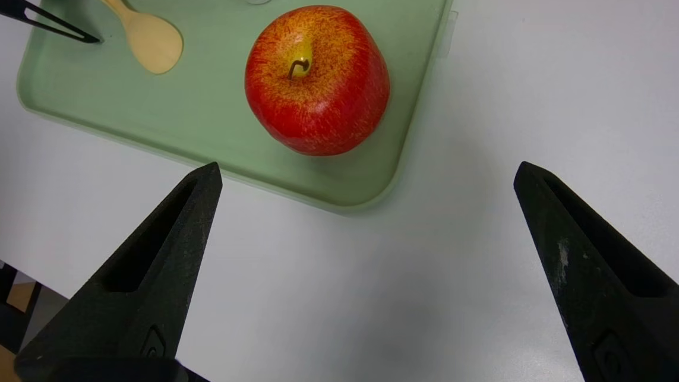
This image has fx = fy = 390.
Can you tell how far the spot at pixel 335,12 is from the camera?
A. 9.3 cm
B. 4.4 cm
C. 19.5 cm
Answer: C
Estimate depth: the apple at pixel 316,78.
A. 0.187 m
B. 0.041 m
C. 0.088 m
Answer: A
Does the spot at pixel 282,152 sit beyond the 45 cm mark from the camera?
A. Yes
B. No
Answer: B
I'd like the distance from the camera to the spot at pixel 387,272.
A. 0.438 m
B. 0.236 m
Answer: B
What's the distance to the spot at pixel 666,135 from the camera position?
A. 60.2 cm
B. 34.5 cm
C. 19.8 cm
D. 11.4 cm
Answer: C
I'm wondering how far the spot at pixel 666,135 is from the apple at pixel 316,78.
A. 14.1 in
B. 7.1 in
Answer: B
